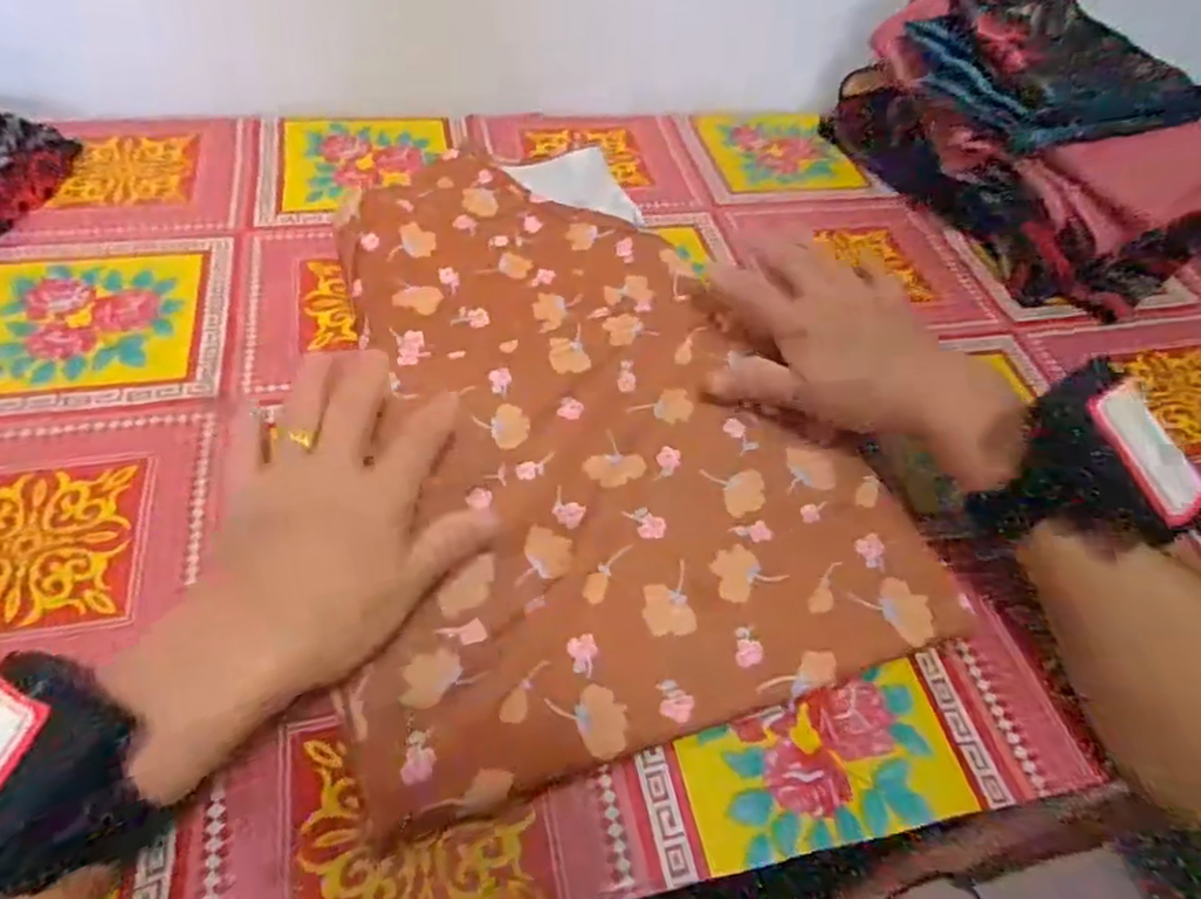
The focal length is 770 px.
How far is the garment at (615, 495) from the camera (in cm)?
42.7
